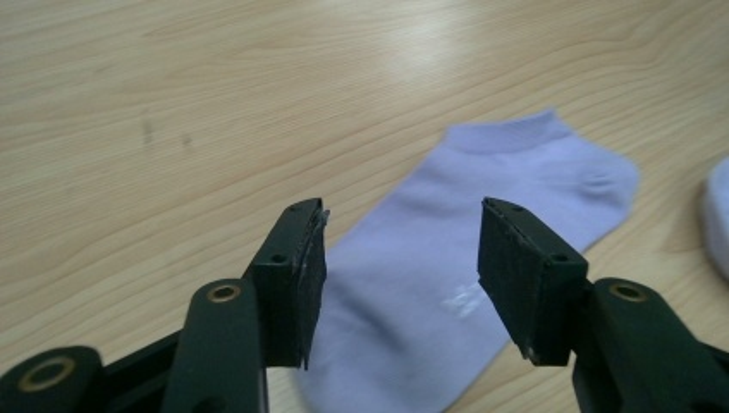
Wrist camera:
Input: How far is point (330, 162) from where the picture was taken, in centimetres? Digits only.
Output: 20.0
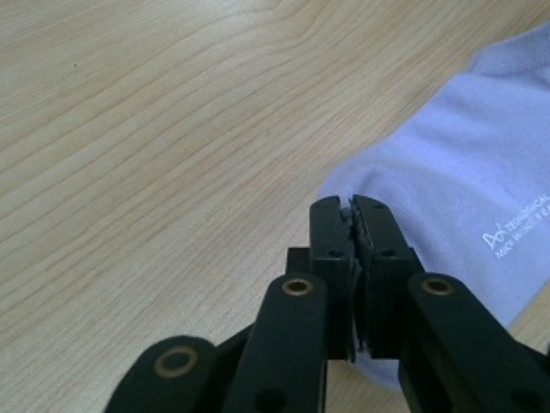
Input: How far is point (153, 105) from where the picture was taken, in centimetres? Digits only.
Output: 17.5
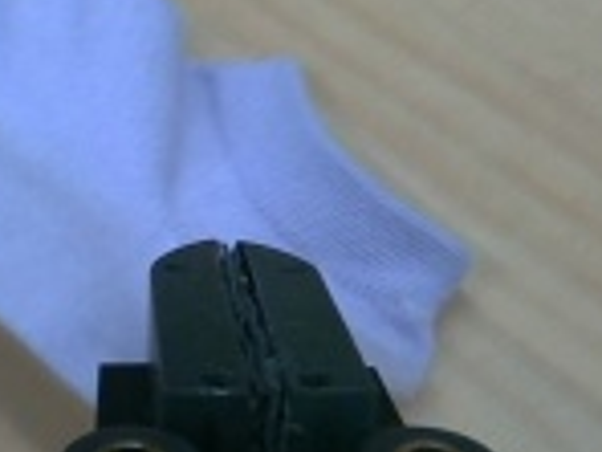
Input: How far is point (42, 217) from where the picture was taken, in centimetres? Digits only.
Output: 13.5
